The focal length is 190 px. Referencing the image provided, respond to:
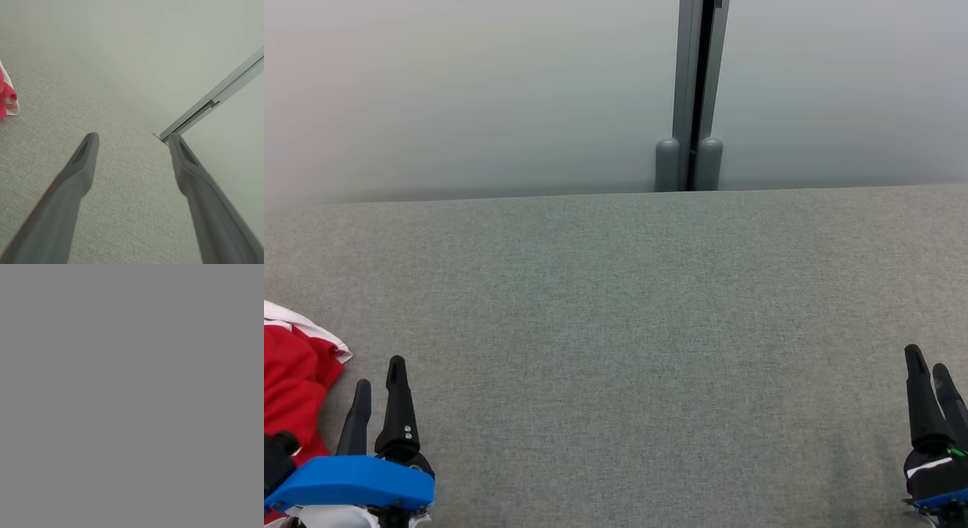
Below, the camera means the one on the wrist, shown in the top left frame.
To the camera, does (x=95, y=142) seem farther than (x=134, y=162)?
No

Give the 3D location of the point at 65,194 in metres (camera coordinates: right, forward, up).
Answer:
(-0.025, 0.071, -0.024)

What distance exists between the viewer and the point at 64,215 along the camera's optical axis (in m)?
0.07

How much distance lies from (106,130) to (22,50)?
8.61 inches

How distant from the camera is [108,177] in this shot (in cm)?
26.2

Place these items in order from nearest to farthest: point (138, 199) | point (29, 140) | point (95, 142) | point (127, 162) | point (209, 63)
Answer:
point (95, 142), point (29, 140), point (138, 199), point (127, 162), point (209, 63)

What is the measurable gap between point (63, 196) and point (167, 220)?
0.25 metres

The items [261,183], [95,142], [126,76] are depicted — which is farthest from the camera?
[261,183]

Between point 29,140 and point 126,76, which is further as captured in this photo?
point 126,76

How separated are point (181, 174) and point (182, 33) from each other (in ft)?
2.04

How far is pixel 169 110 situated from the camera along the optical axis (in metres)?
0.73

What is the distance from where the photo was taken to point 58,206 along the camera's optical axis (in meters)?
0.07

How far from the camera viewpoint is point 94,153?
0.10 m

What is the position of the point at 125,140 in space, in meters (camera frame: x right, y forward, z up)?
(-0.012, 0.355, -0.017)

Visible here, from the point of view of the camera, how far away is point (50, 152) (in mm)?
232

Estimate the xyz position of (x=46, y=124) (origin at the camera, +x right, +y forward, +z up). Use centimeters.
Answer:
(-11.6, 25.6, 1.0)

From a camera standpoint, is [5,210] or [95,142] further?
[5,210]

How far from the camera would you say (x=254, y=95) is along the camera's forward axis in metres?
0.65

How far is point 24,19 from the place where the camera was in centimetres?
64.3

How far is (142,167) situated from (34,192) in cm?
18.2

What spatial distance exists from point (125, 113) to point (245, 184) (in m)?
0.74

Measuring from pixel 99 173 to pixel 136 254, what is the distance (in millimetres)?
107

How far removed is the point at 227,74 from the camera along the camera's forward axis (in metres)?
0.62
